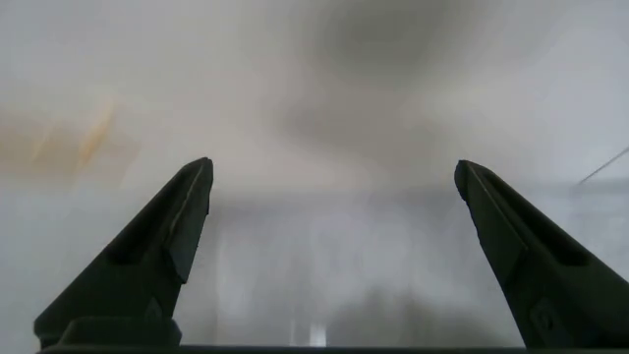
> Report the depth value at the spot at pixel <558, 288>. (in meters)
0.081 meters
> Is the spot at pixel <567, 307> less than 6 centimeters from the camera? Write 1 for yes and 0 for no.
0
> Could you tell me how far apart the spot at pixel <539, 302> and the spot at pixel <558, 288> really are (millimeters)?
10 millimeters
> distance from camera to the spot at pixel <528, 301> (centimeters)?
9.2 centimeters
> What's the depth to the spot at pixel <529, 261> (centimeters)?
9.2 centimeters
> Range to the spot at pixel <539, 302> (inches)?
3.5 inches
